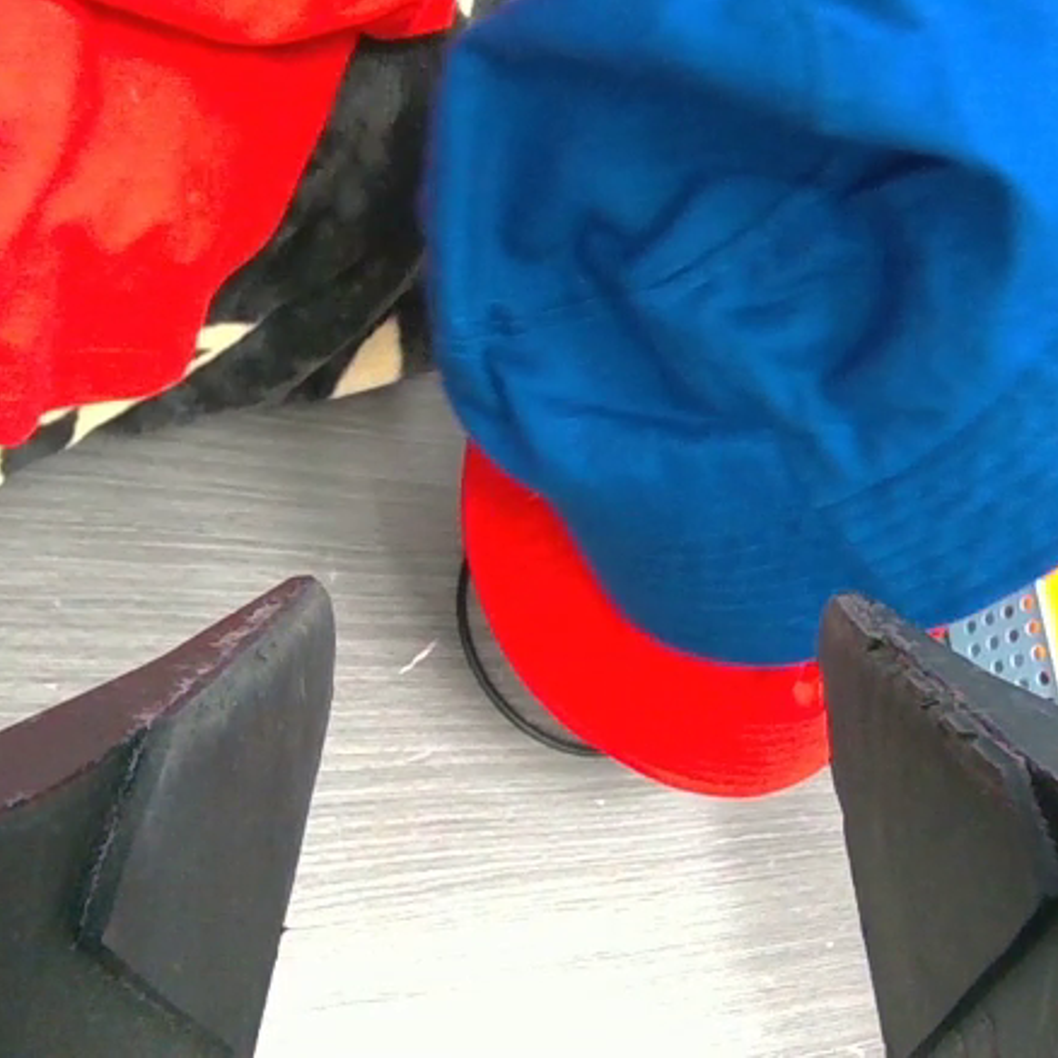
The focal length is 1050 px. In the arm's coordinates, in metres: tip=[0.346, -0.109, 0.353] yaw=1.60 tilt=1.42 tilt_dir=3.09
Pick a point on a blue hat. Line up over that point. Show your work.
Blue hat: at (839, 194)
Going straight down, the gripper lands at: (185, 908)
Error right in the image: about 0.077 m
Error up in the image: about 0.128 m
Image right, in the arm's axes = (cos(yaw), sin(yaw)) = (cos(1.60), sin(1.60)) = (-0.029, 1.000)
Image up, in the arm's axes = (-sin(yaw), cos(yaw)) = (-1.000, -0.029)
Move = error right * image right + error up * image up = 0.077 * (-0.029, 1.000) + 0.128 * (-1.000, -0.029) = (-0.130, 0.073) m
Target = tip + move = (0.346, -0.109) + (-0.130, 0.073) = (0.216, -0.036) m
Distance to move = sqrt((-0.130)^2 + 0.073^2) = 0.149 m
Lined up already (within 0.02 m)? 0.149 >= 0.02, so no
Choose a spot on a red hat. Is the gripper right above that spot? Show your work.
Red hat: at (718, 725)
Going straight down, the gripper lands at: (185, 908)
Error right in the image: about 0.180 m
Error up in the image: about 0.069 m
Image right, in the arm's axes = (cos(yaw), sin(yaw)) = (cos(1.60), sin(1.60)) = (-0.029, 1.000)
Image up, in the arm's axes = (-sin(yaw), cos(yaw)) = (-1.000, -0.029)
Move = error right * image right + error up * image up = 0.180 * (-0.029, 1.000) + 0.069 * (-1.000, -0.029) = (-0.074, 0.178) m
Target = tip + move = (0.346, -0.109) + (-0.074, 0.178) = (0.272, 0.069) m
Distance to move = sqrt((-0.074)^2 + 0.178^2) = 0.193 m
Lined up (within 0.02 m)? 0.193 >= 0.02, so no
